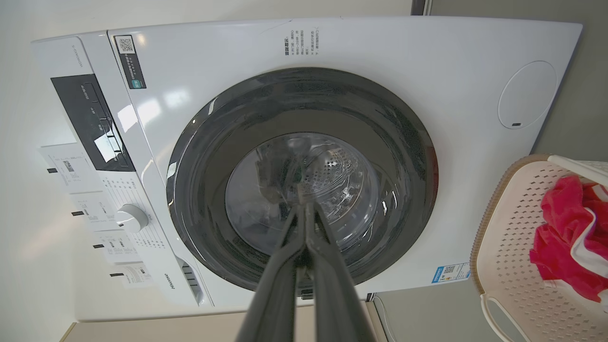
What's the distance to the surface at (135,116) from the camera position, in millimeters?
336 millimeters
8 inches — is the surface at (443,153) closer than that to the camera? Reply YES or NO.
NO
